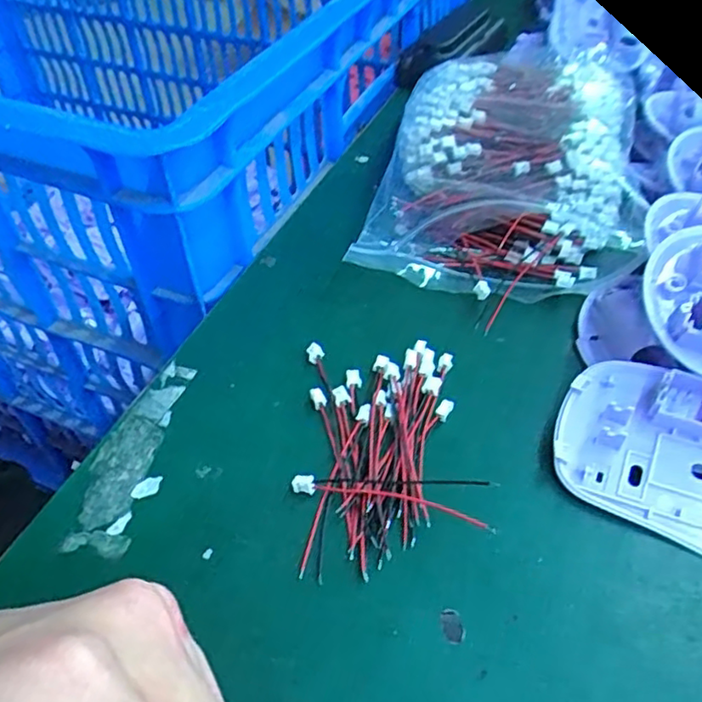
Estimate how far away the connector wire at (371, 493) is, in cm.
22.0
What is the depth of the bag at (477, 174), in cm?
33.2
